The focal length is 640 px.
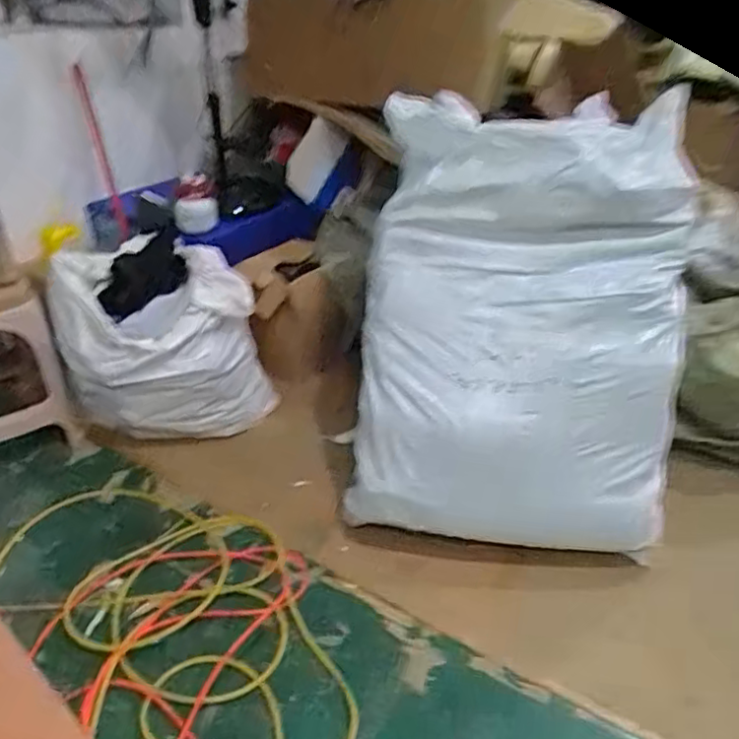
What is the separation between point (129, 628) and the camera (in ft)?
4.226

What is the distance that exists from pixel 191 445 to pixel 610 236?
1163 mm

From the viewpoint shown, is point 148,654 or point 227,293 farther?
point 227,293

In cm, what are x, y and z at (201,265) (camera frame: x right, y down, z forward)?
(-45.0, -27.8, 172.2)

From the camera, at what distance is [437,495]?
1.428 metres

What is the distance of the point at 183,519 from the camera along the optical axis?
1.514 m

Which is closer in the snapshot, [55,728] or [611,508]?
[55,728]

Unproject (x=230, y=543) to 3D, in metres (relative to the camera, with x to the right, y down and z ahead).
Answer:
(-0.314, 0.392, 1.449)

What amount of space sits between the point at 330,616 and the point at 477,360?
0.611 meters

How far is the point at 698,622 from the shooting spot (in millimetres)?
1305

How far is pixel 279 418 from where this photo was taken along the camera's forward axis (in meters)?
1.894

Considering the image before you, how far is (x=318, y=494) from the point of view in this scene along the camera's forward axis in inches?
63.41

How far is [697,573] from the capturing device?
1.414 m

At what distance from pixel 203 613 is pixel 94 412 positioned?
67.0cm

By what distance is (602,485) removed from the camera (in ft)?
4.538

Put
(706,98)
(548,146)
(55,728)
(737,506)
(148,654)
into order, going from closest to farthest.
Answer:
(55,728)
(148,654)
(548,146)
(737,506)
(706,98)

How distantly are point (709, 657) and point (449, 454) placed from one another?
631 millimetres

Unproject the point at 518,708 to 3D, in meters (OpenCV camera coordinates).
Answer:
(0.268, 0.610, 1.156)

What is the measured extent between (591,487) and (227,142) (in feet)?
5.121

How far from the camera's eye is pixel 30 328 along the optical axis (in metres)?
1.618

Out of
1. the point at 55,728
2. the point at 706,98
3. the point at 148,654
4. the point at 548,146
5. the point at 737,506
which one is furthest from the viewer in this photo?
the point at 706,98

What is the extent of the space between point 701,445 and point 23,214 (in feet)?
6.139
